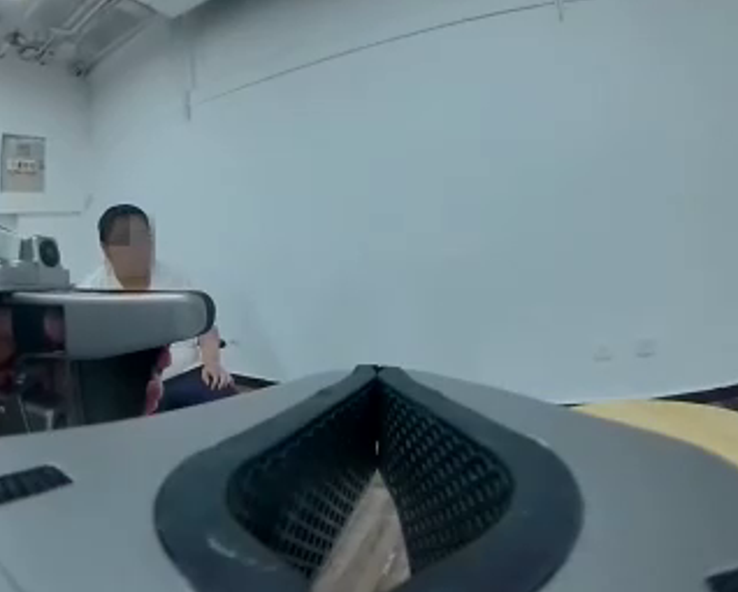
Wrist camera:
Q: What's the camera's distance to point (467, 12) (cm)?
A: 136 cm.
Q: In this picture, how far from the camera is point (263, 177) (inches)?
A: 80 in.
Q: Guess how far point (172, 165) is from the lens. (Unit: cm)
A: 233 cm.
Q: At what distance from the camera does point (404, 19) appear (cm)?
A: 148 cm.
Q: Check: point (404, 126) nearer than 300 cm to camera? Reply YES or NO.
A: YES.
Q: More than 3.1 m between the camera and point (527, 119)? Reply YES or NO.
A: NO.
